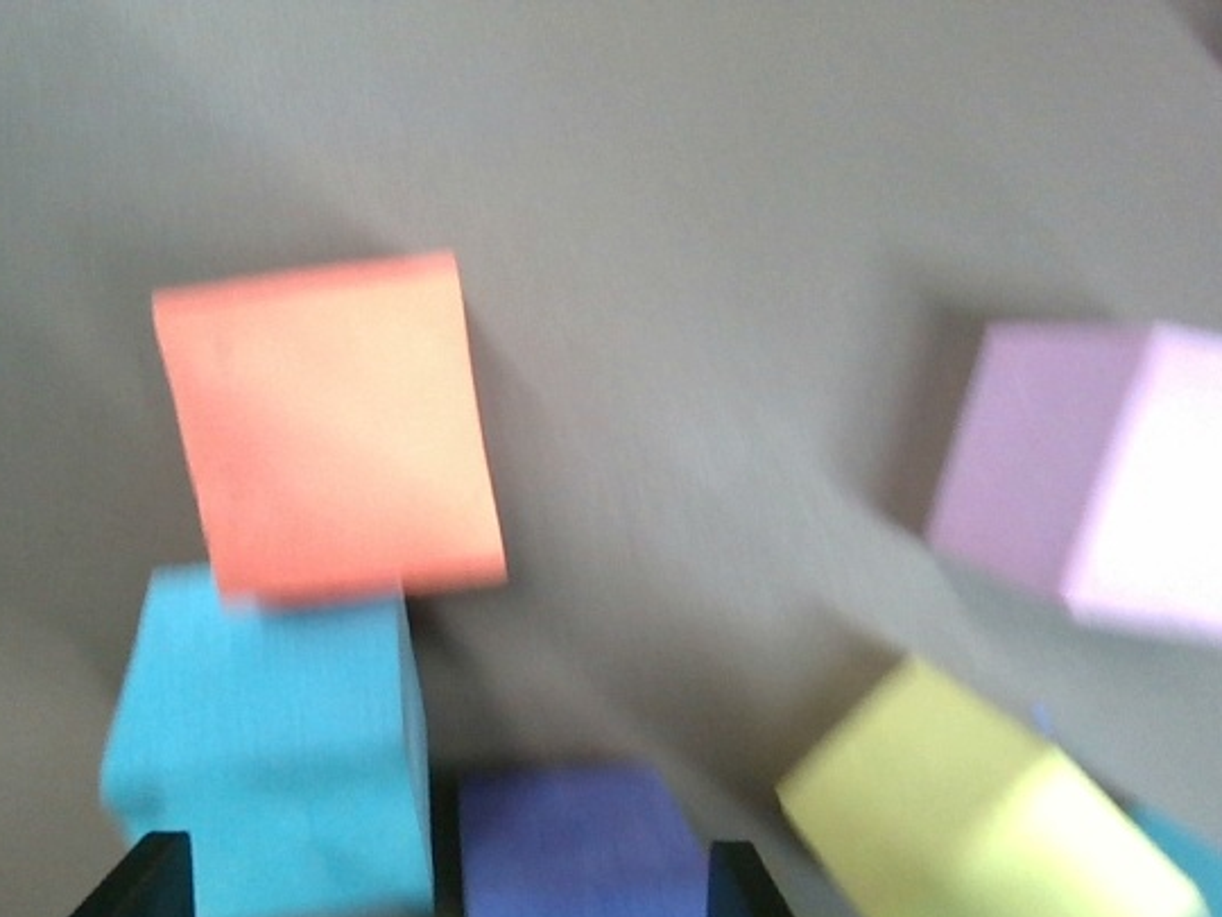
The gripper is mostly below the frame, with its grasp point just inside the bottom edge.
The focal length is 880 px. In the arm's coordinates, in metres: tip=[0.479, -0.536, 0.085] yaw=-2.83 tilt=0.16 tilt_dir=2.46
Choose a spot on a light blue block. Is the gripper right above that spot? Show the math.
Light blue block: at (265, 748)
Going straight down, the gripper lands at: (444, 702)
Error right in the picture ≈ -0.037 m
Error up in the picture ≈ 0.018 m, ignoring height (the point only appears below the landing spot because of the viewpoint)
Picture right, in the arm's axes = (cos(yaw), sin(yaw)) = (cos(-2.83), sin(-2.83)) = (-0.952, -0.307)
Picture up, in the arm's axes = (-sin(yaw), cos(yaw)) = (0.307, -0.952)
Move = error right · picture right + error up · picture up = -0.037 · (-0.952, -0.307) + 0.018 · (0.307, -0.952) = (0.041, -0.006) m
New position = tip + move = (0.479, -0.536) + (0.041, -0.006) = (0.520, -0.542) m
Distance to move = √(0.041² + (-0.006)²) = 0.041 m
Lined up (within 0.02 m)? 0.041 ≥ 0.02, so no
